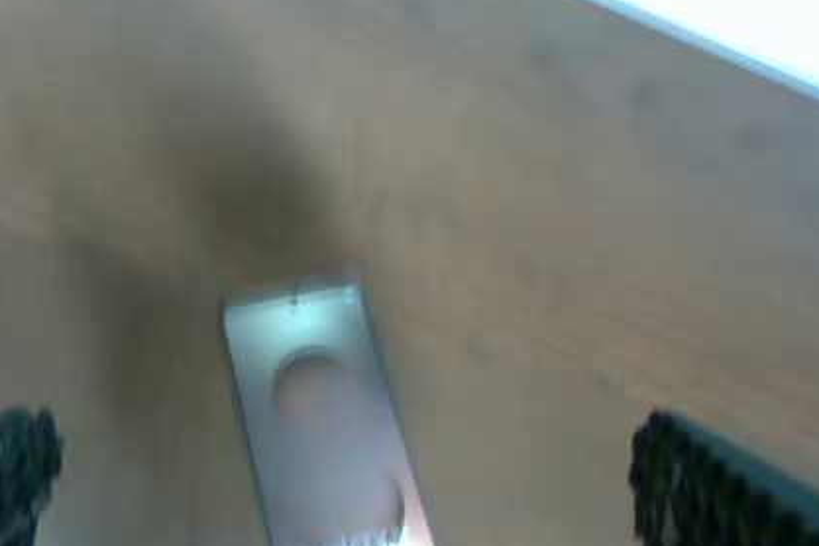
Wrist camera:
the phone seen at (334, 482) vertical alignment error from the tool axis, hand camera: 167 mm down
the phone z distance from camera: 295 mm
